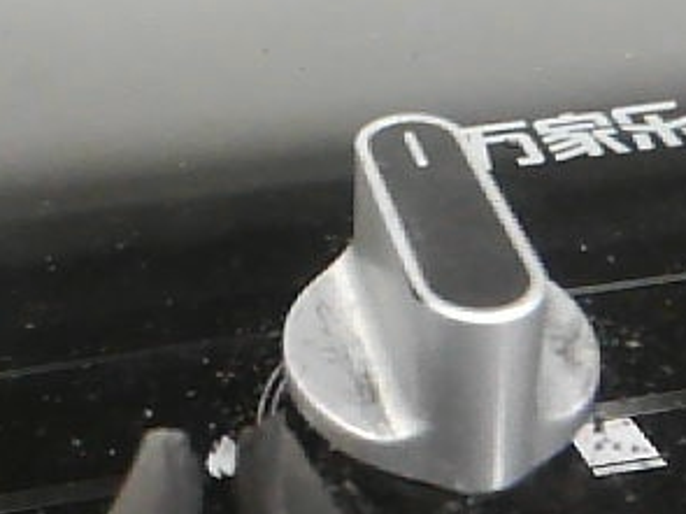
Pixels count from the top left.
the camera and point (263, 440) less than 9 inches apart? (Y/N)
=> Y
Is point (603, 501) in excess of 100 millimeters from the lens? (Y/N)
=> Y
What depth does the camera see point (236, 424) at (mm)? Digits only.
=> 171
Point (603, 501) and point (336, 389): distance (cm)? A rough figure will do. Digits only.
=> 4
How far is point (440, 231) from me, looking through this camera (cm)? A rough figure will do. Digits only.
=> 14
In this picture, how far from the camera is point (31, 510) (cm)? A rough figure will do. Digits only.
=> 16
